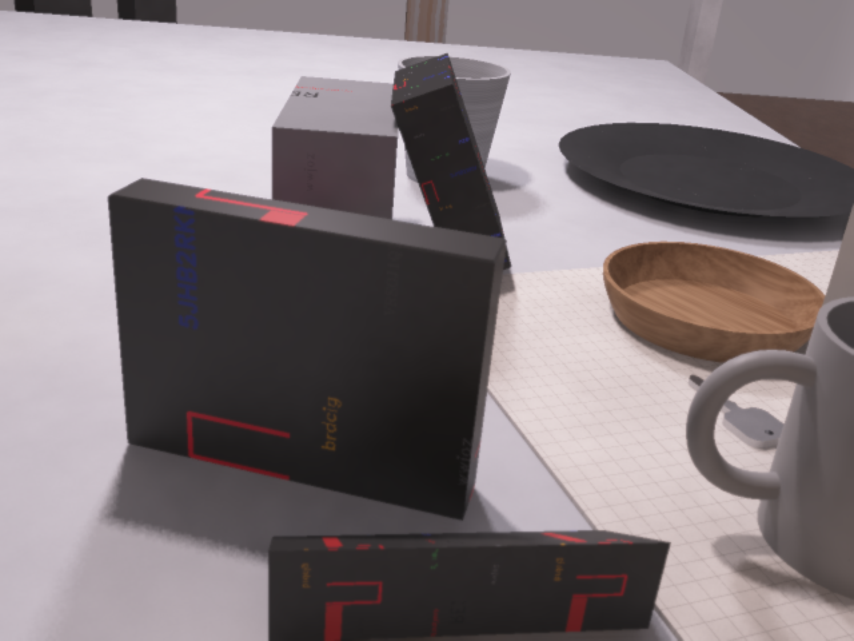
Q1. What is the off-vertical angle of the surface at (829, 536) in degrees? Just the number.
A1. 0

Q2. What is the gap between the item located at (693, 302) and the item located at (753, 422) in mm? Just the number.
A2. 20

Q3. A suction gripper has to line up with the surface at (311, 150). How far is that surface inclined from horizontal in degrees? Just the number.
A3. 90

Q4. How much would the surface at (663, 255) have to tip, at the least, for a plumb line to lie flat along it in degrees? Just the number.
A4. 19

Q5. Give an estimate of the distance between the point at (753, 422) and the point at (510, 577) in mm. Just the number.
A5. 178

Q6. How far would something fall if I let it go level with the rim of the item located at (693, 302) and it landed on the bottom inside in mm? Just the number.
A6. 20

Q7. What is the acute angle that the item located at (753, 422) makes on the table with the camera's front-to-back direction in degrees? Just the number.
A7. 26

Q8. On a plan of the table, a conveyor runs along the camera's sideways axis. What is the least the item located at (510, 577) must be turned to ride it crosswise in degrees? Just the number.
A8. 80

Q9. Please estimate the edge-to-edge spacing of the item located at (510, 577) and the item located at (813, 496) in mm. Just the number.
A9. 37

